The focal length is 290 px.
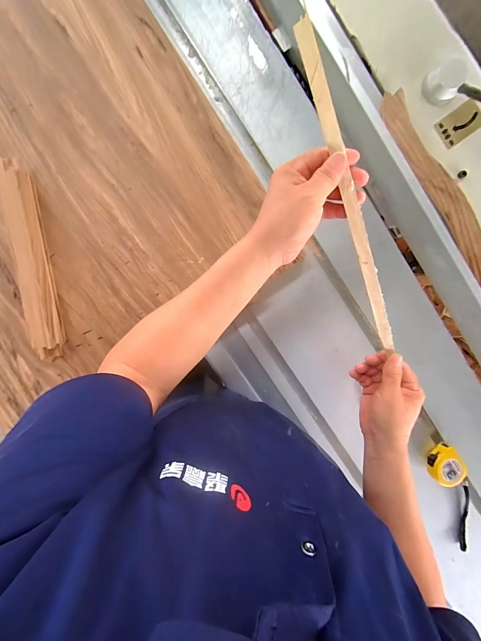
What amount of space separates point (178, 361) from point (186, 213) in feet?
0.83

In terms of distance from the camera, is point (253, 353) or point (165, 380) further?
point (253, 353)

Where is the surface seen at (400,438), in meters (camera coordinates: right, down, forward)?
(0.211, 0.155, 0.387)

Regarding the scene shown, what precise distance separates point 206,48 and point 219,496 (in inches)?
24.40

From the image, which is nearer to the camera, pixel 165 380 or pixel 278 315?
pixel 165 380

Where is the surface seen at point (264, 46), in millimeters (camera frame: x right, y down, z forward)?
(38, -430, 461)

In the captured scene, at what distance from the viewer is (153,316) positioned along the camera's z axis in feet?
1.12

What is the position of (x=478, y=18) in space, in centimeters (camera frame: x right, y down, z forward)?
(35.9, -45.7, 44.4)

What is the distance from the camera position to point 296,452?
337mm

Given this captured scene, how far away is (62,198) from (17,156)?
0.303 ft

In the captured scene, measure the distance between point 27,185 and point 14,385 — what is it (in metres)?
0.34

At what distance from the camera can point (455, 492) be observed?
0.54m

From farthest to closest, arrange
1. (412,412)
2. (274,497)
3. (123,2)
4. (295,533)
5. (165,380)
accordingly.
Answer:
(123,2), (412,412), (165,380), (274,497), (295,533)

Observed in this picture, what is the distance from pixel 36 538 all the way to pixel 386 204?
22.25 inches

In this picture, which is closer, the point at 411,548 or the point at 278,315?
the point at 411,548

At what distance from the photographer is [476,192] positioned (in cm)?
42.7

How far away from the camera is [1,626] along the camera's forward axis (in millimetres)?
120

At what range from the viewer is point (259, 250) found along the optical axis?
308 millimetres

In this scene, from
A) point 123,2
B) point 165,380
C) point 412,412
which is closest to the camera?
point 165,380

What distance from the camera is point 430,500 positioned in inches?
22.08

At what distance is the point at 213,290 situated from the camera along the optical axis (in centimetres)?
31.8

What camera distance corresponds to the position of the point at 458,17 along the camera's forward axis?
44.9 centimetres

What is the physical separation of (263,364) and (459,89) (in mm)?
486
